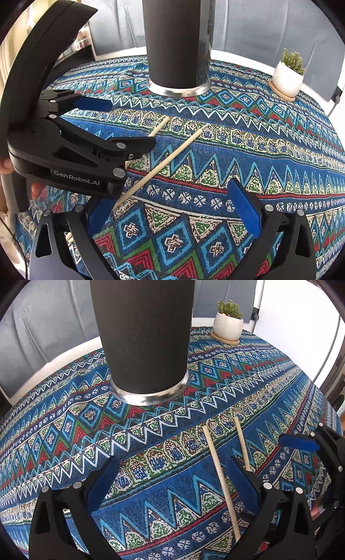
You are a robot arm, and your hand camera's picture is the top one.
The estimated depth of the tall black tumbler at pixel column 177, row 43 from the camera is 0.133 m.
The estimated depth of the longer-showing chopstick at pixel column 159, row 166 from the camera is 0.126 m.
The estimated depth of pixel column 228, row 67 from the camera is 0.273 m.
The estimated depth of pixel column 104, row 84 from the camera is 0.239 m.
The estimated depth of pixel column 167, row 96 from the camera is 0.195 m.
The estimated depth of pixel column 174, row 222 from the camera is 0.096 m.
